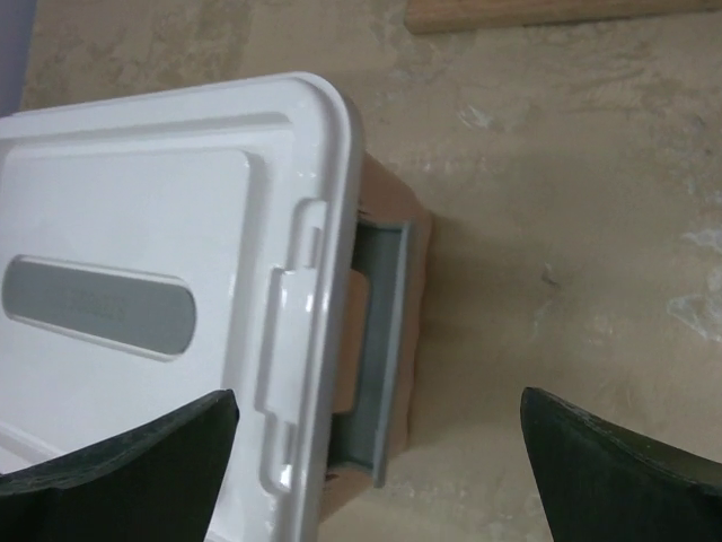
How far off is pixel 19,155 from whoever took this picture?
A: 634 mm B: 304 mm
B
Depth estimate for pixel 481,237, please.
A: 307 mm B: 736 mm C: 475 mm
A
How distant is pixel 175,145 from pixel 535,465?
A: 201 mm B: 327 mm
A
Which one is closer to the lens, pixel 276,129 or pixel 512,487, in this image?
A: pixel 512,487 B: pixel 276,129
B
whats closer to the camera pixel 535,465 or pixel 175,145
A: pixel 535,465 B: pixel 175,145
A
